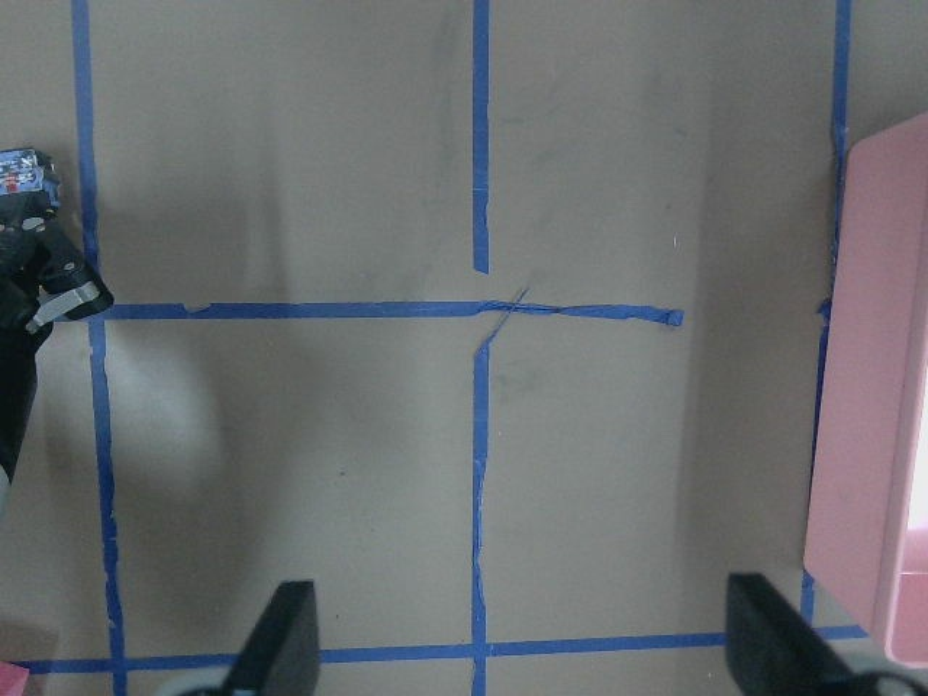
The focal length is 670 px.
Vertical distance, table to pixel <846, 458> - 4 centimetres
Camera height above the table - 44 centimetres
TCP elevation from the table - 28 centimetres
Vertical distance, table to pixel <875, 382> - 6 centimetres
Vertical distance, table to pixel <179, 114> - 0 centimetres
